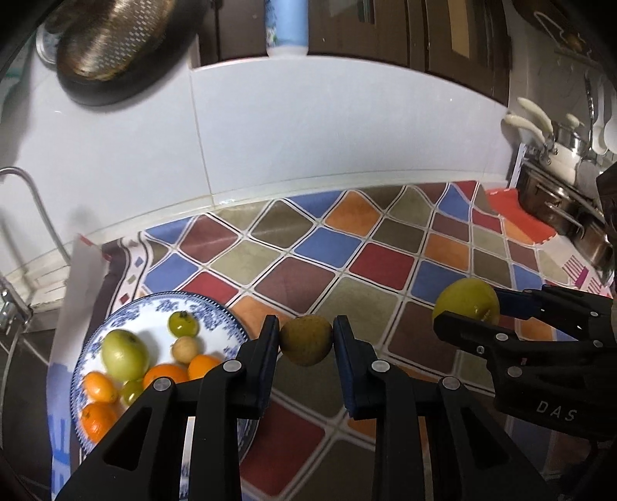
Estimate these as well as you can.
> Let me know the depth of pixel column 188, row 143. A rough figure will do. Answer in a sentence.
The distance between the camera and pixel column 188, row 143 comes out to 0.26 m.
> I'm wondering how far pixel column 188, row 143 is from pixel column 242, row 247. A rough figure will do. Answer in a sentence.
Taking depth into account, pixel column 242, row 247 and pixel column 188, row 143 are 0.16 m apart.
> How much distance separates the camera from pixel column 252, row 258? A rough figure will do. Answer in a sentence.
The distance between the lens and pixel column 252, row 258 is 0.30 m.
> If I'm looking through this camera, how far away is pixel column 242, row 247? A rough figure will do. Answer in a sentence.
In this image, the depth of pixel column 242, row 247 is roughly 0.31 m.
